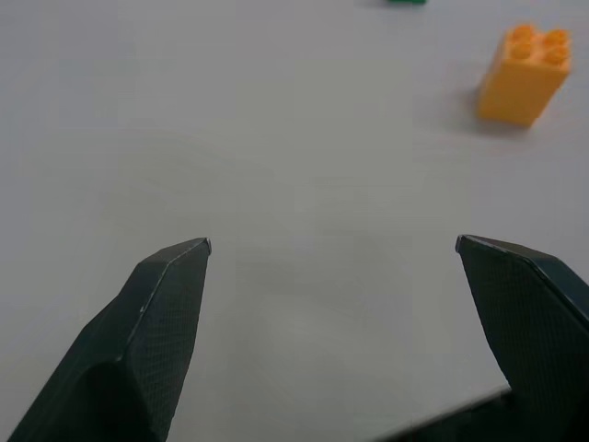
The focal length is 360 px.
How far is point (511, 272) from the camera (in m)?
0.076
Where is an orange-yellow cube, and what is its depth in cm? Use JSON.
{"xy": [530, 66], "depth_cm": 17.7}
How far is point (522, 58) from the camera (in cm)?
17.8
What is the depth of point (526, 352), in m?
0.070
